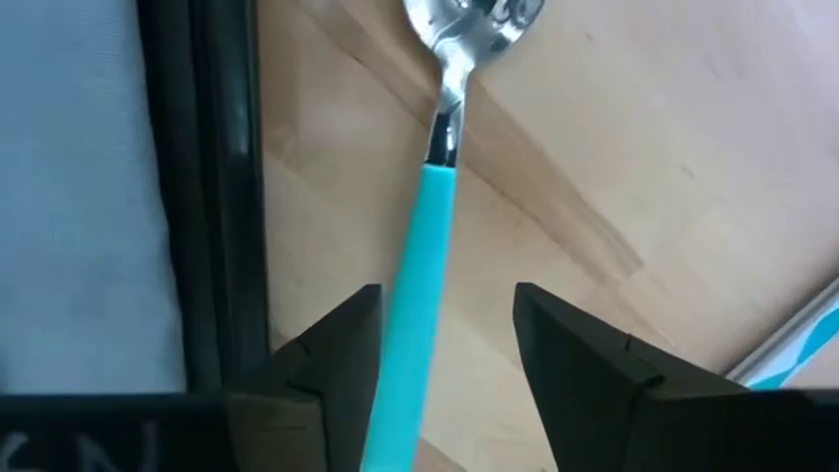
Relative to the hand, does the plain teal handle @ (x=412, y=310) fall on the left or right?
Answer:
Left, no doubt.
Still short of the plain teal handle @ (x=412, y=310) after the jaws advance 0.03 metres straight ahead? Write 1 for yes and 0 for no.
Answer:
0
